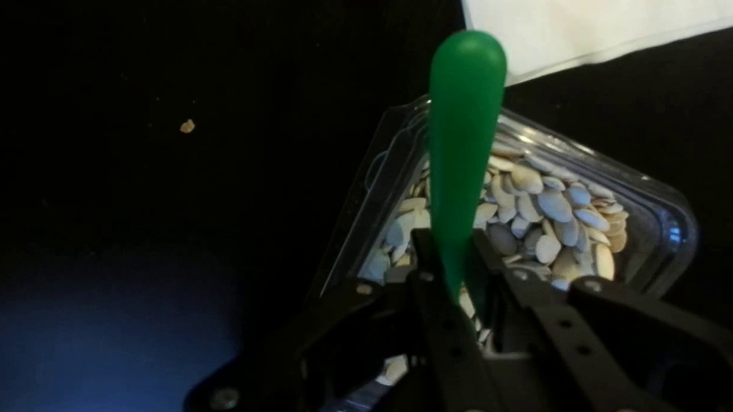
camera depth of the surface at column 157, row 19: 21.1 centimetres
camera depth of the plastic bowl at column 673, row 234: 19.4 centimetres
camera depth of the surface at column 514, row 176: 19.8 centimetres
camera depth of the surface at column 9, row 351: 30.7 centimetres
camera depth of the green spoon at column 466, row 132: 12.1 centimetres
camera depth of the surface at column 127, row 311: 29.2 centimetres
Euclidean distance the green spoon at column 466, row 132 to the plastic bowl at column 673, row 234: 13.6 centimetres
